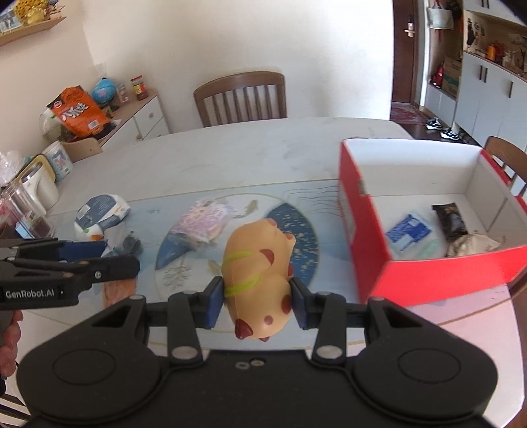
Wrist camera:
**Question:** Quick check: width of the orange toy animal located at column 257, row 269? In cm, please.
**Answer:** About 3.6 centimeters

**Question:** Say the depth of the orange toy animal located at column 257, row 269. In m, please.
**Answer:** About 0.130 meters

